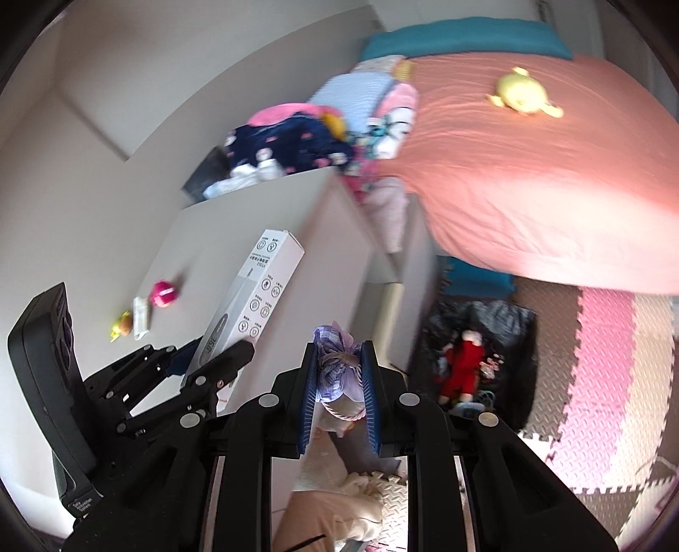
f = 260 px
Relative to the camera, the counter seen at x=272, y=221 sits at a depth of thirteen inches.
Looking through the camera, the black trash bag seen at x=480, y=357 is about twenty-seven inches away.
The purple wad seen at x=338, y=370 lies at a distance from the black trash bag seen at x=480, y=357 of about twenty-nine inches.
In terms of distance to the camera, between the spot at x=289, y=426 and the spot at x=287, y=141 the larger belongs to the spot at x=287, y=141.
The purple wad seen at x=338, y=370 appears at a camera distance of four inches.
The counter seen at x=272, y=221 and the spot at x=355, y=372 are ten inches apart.
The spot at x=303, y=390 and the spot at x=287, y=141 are twenty-three inches apart.
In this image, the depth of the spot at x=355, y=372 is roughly four inches.
